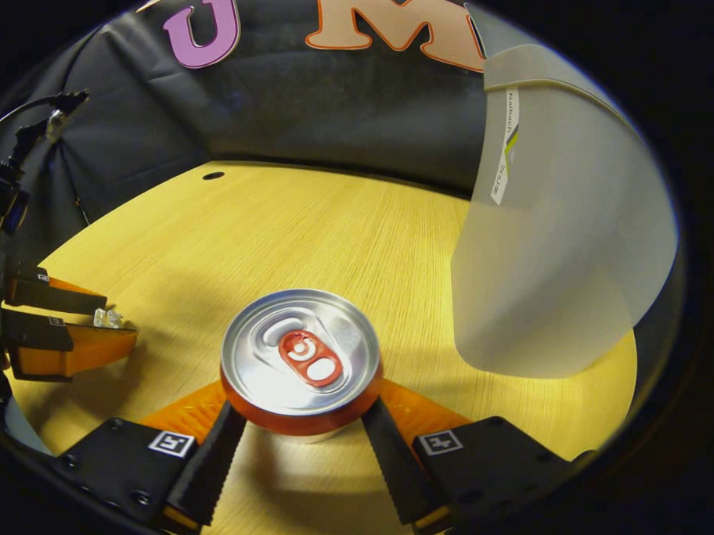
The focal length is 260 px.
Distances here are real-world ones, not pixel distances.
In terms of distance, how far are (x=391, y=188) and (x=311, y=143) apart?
19.8 cm

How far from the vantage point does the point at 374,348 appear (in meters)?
0.100

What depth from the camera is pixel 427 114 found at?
36.6cm

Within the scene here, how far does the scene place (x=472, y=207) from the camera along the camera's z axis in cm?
24.8

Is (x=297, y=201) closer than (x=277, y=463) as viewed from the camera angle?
No

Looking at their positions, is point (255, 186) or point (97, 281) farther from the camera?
point (255, 186)

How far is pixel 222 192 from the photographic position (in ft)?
1.319

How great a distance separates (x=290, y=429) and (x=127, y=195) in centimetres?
64.8

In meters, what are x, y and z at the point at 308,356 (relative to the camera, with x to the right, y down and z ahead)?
(-0.018, 0.040, 0.092)

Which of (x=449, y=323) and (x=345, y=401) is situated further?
(x=449, y=323)

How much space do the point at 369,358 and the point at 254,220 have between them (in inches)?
11.95

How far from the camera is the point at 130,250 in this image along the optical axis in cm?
24.9

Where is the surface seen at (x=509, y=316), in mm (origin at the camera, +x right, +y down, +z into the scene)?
(115, 38, 157)

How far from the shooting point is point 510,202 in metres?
0.156

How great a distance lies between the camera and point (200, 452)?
50 millimetres

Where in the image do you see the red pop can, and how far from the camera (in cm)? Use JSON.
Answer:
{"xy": [301, 362], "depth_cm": 9.0}

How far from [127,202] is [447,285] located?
640mm

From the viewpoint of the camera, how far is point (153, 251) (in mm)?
254
